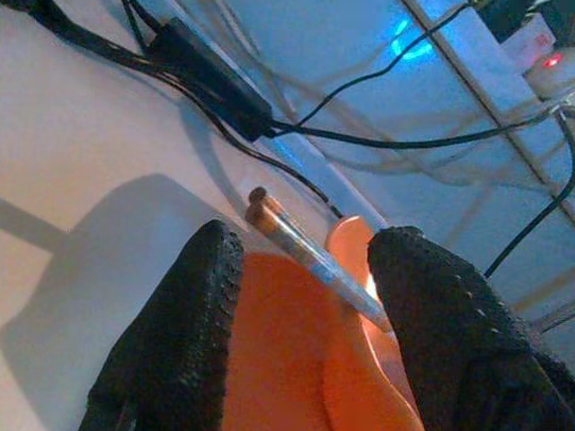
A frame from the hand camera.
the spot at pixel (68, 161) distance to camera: 20.2 centimetres
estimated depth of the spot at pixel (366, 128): 47.1 centimetres
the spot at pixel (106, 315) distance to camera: 16.0 centimetres
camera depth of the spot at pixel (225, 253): 9.0 centimetres
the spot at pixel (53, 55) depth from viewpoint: 25.6 centimetres
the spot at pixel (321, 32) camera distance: 42.7 centimetres
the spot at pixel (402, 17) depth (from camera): 41.4 centimetres
